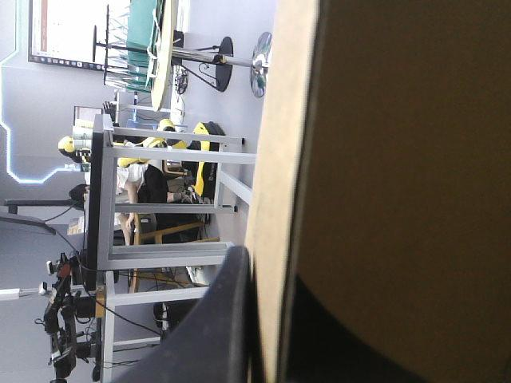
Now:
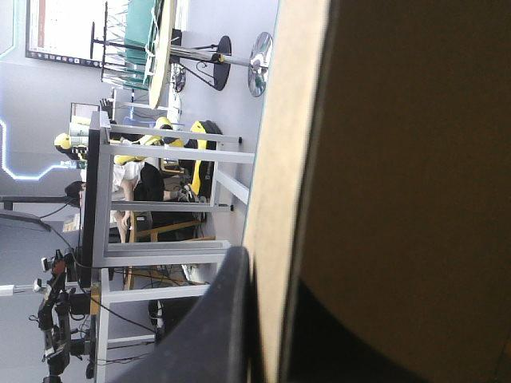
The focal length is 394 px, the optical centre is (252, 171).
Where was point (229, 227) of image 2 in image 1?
[233, 228]
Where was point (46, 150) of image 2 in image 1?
[50, 153]
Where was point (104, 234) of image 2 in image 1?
[109, 236]
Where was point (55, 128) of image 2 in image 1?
[59, 131]
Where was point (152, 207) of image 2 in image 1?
[157, 208]
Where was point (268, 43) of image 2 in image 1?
[270, 43]
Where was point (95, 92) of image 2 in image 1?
[98, 95]
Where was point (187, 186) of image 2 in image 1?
[190, 187]
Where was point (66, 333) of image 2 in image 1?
[72, 337]
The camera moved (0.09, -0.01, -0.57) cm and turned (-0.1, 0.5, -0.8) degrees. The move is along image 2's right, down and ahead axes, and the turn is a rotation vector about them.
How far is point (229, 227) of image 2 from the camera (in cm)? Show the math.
In image 1: (233, 228)
Lens distortion: small
Without the rotation = (233, 228) rotated by (0.1, -0.5, 0.8) degrees = (229, 227)
Disparity in x = 229 − 229 = 0 px, too small to triangulate
Depth ≈ 358.0 cm
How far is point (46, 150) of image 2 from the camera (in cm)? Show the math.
In image 1: (50, 153)
Lens distortion: small
Without the rotation = (50, 153) rotated by (0.1, -0.5, 0.8) degrees = (46, 149)
Disparity in y = 149 − 150 = -1 px, too small to triangulate
Depth ≈ 491.2 cm
